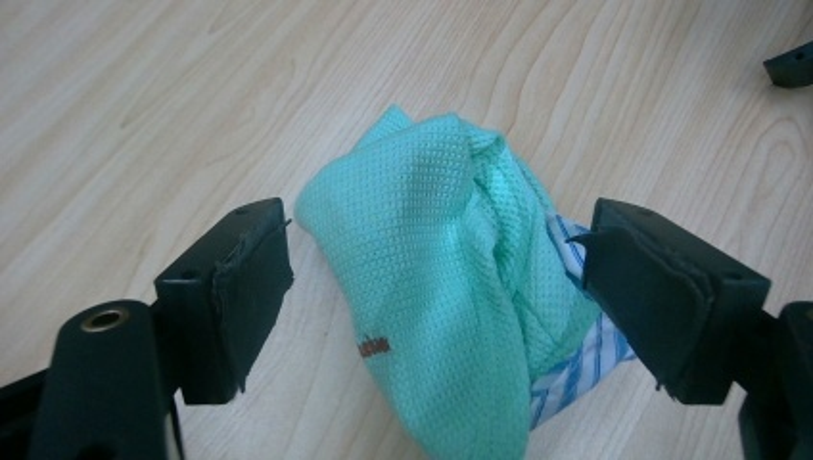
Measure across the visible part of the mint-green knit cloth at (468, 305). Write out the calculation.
Real size ≈ 13.5 cm
Edges: (381, 119), (527, 429)
Size in the image = √((527 - 381)² + (429 - 119)²) = 343 px
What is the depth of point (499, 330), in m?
0.134
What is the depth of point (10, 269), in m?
0.209
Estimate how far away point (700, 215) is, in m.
0.180
